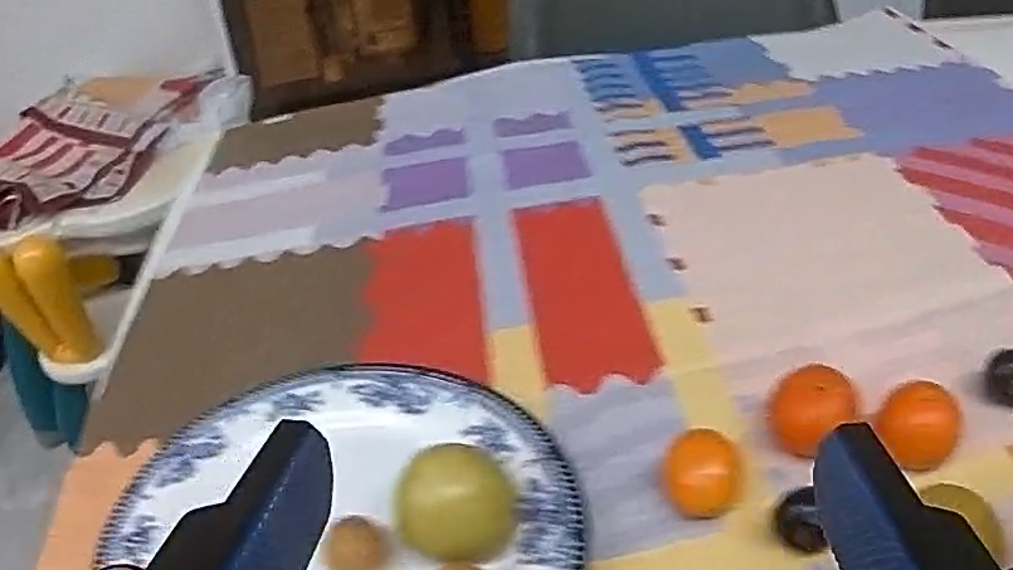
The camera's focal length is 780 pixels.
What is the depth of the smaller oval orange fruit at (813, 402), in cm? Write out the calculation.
True size ~ 4.1 cm
Edge pixels: (774, 437), (845, 374)
Size in the image = sqrt((845 - 774)**2 + (437 - 374)**2) = 95 px
Distance from the camera = focal length * true size / size in the image = 780 * 4.1 / 95 = 33.7 cm
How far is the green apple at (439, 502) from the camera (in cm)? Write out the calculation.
True size ~ 4.6 cm
Edge pixels: (395, 502), (515, 502)
Size in the image = 515 - 395 = 120 px
Distance from the camera = focal length * true size / size in the image = 780 * 4.6 / 120 = 29.9 cm
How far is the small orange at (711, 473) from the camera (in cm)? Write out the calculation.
True size ~ 3.3 cm
Edge pixels: (660, 473), (743, 473)
Size in the image = 743 - 660 = 83 px
Distance from the camera = focal length * true size / size in the image = 780 * 3.3 / 83 = 31.0 cm
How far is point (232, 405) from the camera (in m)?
0.358
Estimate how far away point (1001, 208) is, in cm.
46.9
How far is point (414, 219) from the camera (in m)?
0.521
